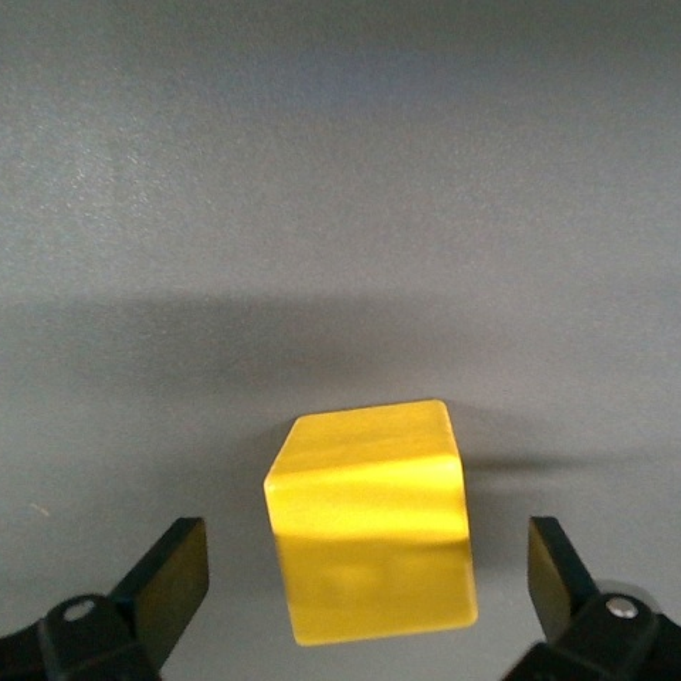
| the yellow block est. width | 5 cm. |
